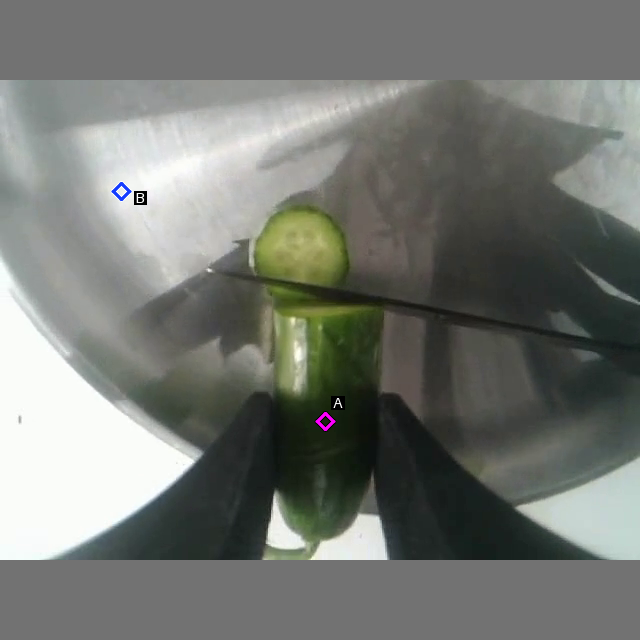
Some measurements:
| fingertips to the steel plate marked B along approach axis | 2.7 cm |
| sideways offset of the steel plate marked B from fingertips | Left: 5.2 cm |
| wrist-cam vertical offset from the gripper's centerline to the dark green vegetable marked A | Up: 1.2 cm |
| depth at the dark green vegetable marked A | 10.2 cm |
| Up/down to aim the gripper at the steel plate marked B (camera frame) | Up |
